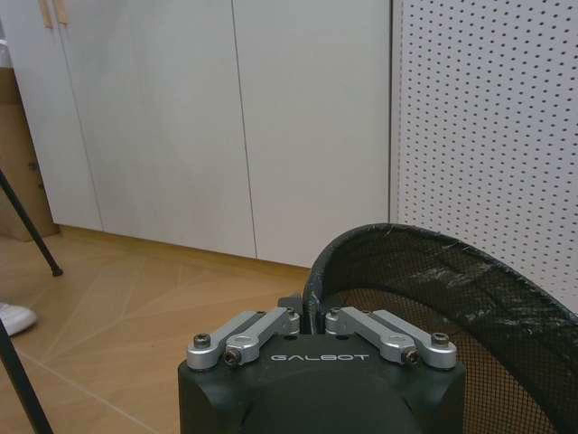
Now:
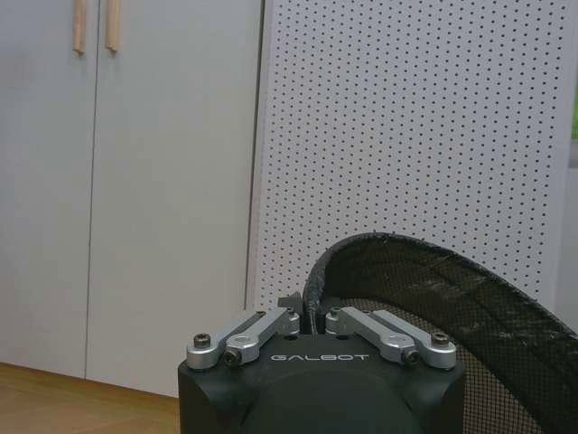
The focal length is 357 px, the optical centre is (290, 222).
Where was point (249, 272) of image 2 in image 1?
[391, 158]
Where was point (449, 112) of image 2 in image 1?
out of view
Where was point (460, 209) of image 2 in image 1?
out of view
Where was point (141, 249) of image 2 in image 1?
[289, 147]
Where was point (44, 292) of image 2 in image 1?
[218, 193]
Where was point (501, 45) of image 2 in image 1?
out of view
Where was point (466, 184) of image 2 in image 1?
out of view
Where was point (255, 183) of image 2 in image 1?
[392, 68]
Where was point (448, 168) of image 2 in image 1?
out of view
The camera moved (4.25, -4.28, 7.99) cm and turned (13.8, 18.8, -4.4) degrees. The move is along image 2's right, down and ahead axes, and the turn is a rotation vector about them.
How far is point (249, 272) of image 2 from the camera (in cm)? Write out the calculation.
In image 1: (391, 158)
Lens distortion: small
Without the rotation = (391, 158) rotated by (-13.8, -18.8, 4.4) degrees = (271, 249)
Parallax in y = 249 - 272 = -23 px
Pixels from centre = 249 - 222 = 27 px
Depth = (focal length * move down - pixels from centre * move ahead) / parallax = (357 * (-4.28) - 27 * 7.99) / (-23) = (-1527.96 - 215.73) / (-23) = -1743.69 / (-23) = 75.8 cm
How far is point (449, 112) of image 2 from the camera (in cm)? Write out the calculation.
In image 1: out of view, so can't triangulate
Depth ~ 65.9 cm
